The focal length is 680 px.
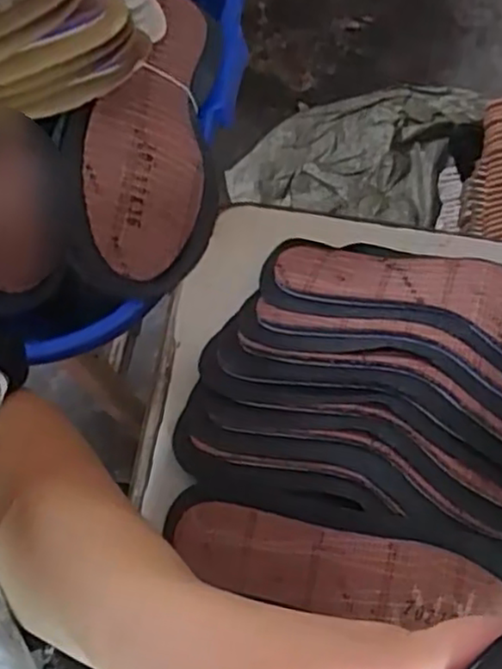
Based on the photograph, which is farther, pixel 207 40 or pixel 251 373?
pixel 207 40

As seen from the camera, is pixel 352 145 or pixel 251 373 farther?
pixel 352 145

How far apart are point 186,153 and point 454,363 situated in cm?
22.9

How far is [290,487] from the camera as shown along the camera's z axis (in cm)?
40.2

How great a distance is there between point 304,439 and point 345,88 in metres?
1.231

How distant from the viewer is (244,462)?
415 millimetres

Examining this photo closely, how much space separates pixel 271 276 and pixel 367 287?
0.064m

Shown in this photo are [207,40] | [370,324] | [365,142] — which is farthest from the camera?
[365,142]

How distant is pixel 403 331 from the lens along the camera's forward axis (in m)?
0.416

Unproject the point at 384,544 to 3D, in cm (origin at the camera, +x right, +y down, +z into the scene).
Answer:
(7.6, 12.0, 36.7)

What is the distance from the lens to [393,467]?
384 millimetres

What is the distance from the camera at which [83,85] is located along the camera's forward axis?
0.431 metres

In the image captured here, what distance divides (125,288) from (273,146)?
1.005 metres

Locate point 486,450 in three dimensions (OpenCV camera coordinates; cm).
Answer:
(13.8, 6.9, 38.0)

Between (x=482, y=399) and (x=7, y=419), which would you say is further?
(x=482, y=399)

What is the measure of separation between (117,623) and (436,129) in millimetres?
1259

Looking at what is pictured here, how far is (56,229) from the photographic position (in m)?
0.468

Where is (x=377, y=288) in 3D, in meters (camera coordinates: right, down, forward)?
(0.083, -0.028, 0.441)

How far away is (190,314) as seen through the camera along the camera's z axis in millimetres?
478

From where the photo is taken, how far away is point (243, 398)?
426 mm

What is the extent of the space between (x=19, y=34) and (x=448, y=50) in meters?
1.149

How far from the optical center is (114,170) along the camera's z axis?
47.0 centimetres

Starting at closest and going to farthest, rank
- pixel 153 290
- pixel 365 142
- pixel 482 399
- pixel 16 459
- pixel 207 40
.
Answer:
pixel 16 459
pixel 482 399
pixel 153 290
pixel 207 40
pixel 365 142
